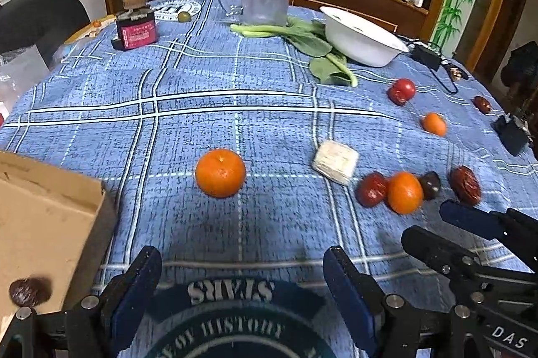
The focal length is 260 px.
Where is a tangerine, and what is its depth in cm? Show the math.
Location: (221, 169)
Edges: (198, 162), (242, 184)
Apparent size = √((242 − 198)² + (184 − 162)²) = 49 px
Real size ≈ 3.3 cm
Depth = focal length × real size ÷ apparent size = 260 × 3.3 ÷ 49 = 17.5 cm
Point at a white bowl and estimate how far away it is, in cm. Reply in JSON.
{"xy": [367, 43], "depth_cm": 28.5}
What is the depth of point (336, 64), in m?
0.31
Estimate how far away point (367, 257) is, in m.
0.16
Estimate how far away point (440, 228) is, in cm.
17.2
